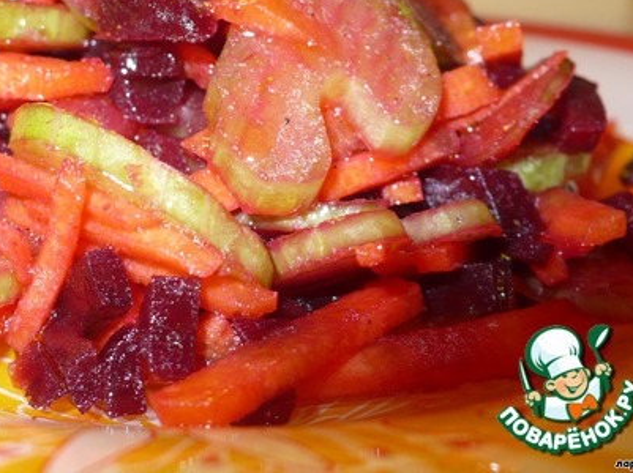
**What does the carrot strip at pixel (286, 355) measure across? Use inches.**
0.3 inches.

**Tell me the distance from the viewpoint to the carrot strip at pixel (286, 355). Use inches.**
8.5 inches.

